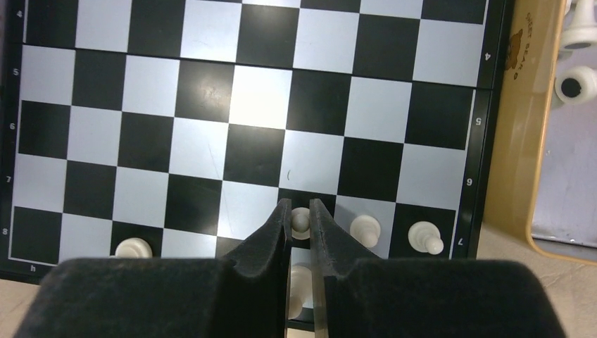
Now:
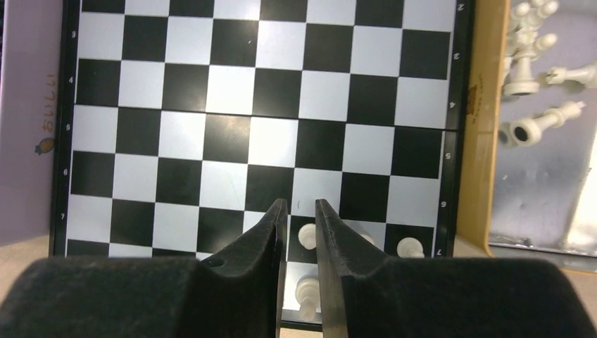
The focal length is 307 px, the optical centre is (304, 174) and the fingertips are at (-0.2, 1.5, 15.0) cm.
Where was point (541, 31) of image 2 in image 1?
out of view
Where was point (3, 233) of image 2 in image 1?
out of view
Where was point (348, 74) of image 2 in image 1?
[357, 15]
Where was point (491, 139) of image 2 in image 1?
[539, 103]
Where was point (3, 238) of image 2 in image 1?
out of view
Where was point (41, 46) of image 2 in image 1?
out of view
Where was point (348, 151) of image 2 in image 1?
[353, 111]
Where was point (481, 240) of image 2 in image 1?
[522, 230]
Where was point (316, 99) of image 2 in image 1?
[316, 45]
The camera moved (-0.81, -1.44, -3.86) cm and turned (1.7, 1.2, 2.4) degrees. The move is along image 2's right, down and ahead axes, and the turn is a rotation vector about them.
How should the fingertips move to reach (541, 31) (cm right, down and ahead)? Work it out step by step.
Same point in image 1: out of view, so can't triangulate
Estimated depth ≈ 20.3 cm
Right of the camera ≈ 16.0 cm
Down from the camera ≈ -9.6 cm
From the fingertips = (right, down, depth) - fingertips = (16.0, -9.6, 20.3) - (-0.2, 1.5, 15.0) = (16.2, -11.1, 5.3) cm
Between the fingers? no
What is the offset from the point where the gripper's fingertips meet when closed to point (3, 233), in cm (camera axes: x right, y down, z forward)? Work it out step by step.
Same point in image 1: out of view, so can't triangulate
Estimated depth ≈ 18.8 cm
Right of the camera ≈ -18.7 cm
Down from the camera ≈ 3.7 cm
From the fingertips = (right, down, depth) - fingertips = (-18.7, 3.7, 18.8) - (-0.2, 1.5, 15.0) = (-18.5, 2.2, 3.8) cm
Between the fingers? no
